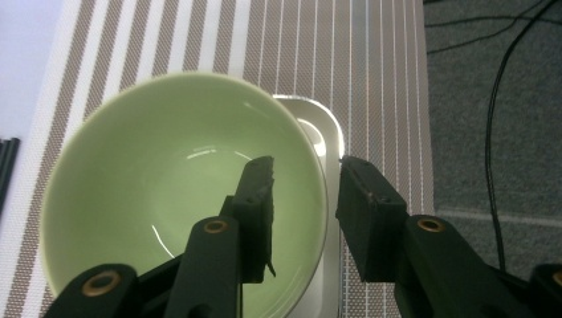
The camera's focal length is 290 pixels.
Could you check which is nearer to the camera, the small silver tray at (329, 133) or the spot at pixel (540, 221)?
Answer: small silver tray at (329, 133)
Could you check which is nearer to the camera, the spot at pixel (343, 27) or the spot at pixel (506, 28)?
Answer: spot at pixel (343, 27)
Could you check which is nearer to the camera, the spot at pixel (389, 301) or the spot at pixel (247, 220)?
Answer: spot at pixel (247, 220)
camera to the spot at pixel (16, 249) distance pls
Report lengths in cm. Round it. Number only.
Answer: 19
